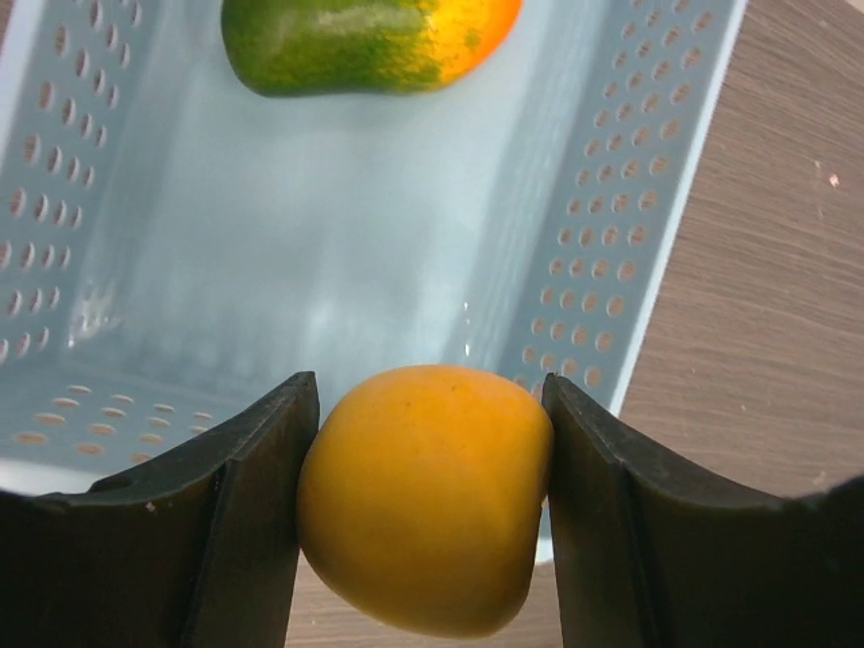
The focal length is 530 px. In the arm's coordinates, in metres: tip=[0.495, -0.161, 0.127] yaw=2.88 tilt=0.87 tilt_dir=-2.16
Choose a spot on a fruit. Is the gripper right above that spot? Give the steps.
Fruit: at (424, 475)
Going straight down, the gripper lands at: (424, 386)
Offset right in the picture ≈ -0.016 m
Offset up in the picture ≈ -0.009 m
Picture right, in the arm's axes = (cos(yaw), sin(yaw)) = (cos(2.88), sin(2.88)) = (-0.966, 0.259)
Picture up, in the arm's axes = (-sin(yaw), cos(yaw)) = (-0.259, -0.966)
Move = offset right * picture right + offset up * picture up = -0.016 * (-0.966, 0.259) + (-0.009) * (-0.259, -0.966) = (0.018, 0.005) m
Goal = tip + move = (0.495, -0.161) + (0.018, 0.005) = (0.513, -0.156) m
Length of the move = sqrt(0.018^2 + 0.005^2) = 0.019 m
Lined up (within 0.02 m)? 0.019 < 0.02, so yes
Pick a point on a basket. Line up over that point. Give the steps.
Basket: at (211, 239)
Going straight down, the gripper lands at: (424, 386)
Offset right in the picture ≈ -0.057 m
Offset up in the picture ≈ 0.047 m
Picture right, in the arm's axes = (cos(yaw), sin(yaw)) = (cos(2.88), sin(2.88)) = (-0.966, 0.259)
Picture up, in the arm's axes = (-sin(yaw), cos(yaw)) = (-0.259, -0.966)
Move = offset right * picture right + offset up * picture up = -0.057 * (-0.966, 0.259) + 0.047 * (-0.259, -0.966) = (0.043, -0.060) m
Goal = tip + move = (0.495, -0.161) + (0.043, -0.060) = (0.538, -0.221) m
Length of the move = sqrt(0.043^2 + (-0.060)^2) = 0.074 m
Lined up to begin with (within 0.02 m)? 0.074 >= 0.02, so no
